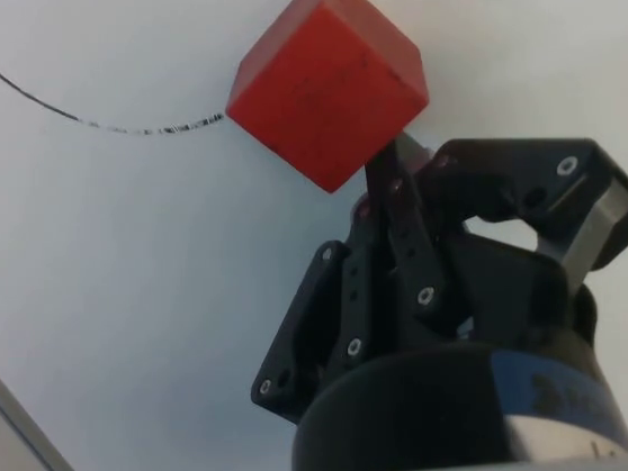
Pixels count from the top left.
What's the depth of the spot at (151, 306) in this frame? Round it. Approximately 35 cm
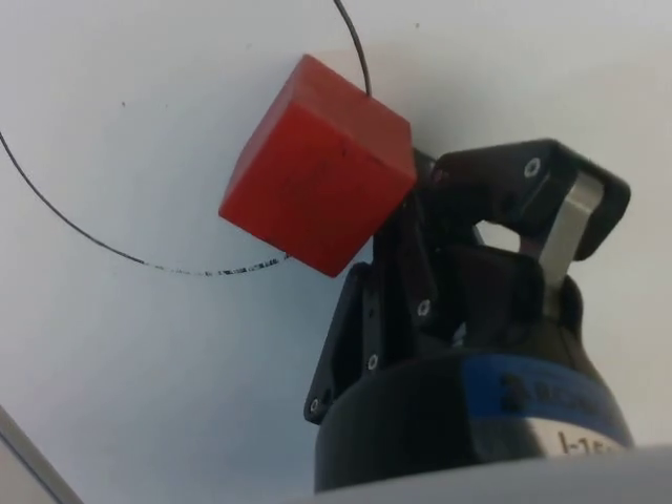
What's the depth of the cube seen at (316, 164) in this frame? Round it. Approximately 18 cm
